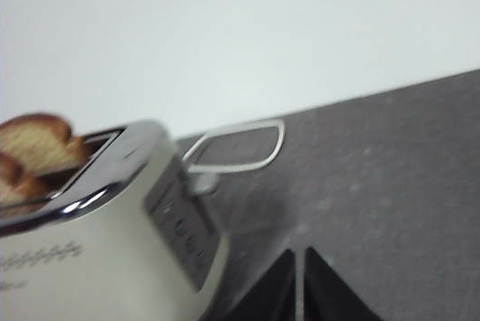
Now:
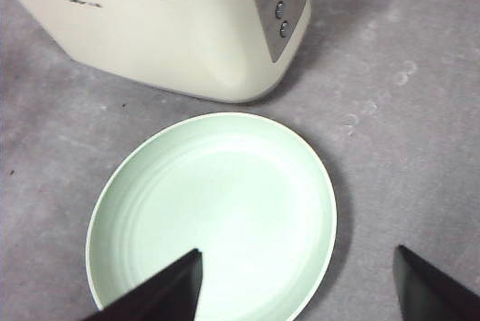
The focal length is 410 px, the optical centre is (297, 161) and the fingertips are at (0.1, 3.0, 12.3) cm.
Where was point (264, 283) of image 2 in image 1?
out of view
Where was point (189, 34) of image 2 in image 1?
[106, 283]
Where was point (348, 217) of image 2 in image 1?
out of view
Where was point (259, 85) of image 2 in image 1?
[188, 316]
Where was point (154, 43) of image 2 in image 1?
[76, 305]
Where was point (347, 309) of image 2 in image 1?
out of view
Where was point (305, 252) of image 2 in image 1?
out of view
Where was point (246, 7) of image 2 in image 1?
[155, 246]
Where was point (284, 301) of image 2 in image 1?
out of view
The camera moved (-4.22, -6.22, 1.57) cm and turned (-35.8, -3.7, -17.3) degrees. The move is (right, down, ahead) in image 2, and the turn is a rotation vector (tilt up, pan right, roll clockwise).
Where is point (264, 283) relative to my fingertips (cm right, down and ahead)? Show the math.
Match in image 1: out of view, so can't triangulate
Estimated depth ≈ 31.7 cm
Right of the camera = (x − centre x) × depth ÷ focal length = (264 − 297) × 31.7 ÷ 410 = -2.6 cm
Down from the camera = (y − centre y) × depth ÷ focal length = (283 − 161) × 31.7 ÷ 410 = 9.4 cm
Offset = (right, down, depth) − fingertips = (-2.6, 9.4, 31.7) − (0.1, 3.0, 12.3) = (-2.7, 6.4, 19.4) cm
Is that point where the fingertips would close? no
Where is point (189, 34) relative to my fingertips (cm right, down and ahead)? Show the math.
Match in image 1: (106, 283)
Lens distortion: small
Corrected for the turn = (106, 283) rotated by (35.8, 3.7, 17.3) degrees = (140, -40)
Shift in y = -40 − 34 = -74 px
Pixels from centre = -40 − 161 = -201 px
Depth = (focal length × move down − pixels from centre × move ahead) ÷ shift = (410 × (-6.22) − (-201) × 1.57) ÷ (-74) = (-2550.2 − (-315.57)) ÷ (-74) = -2234.63 ÷ (-74) = 30.2 cm
Right of the camera = (x − centre x) × depth ÷ focal length = (189 − 297) × 30.2 ÷ 410 = -8.0 cm
Down from the camera = (y − centre y) × depth ÷ focal length = (34 − 161) × 30.2 ÷ 410 = -9.4 cm
Offset = (right, down, depth) − fingertips = (-8.0, -9.4, 30.2) − (0.1, 3.0, 12.3) = (-8.1, -12.4, 17.9) cm
Is that point where the fingertips would close? no
